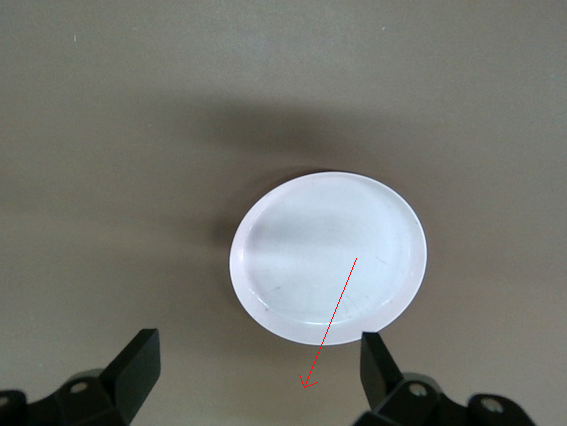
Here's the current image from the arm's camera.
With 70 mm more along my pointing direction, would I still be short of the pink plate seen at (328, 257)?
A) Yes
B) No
A

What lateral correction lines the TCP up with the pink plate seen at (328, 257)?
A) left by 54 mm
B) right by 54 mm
B

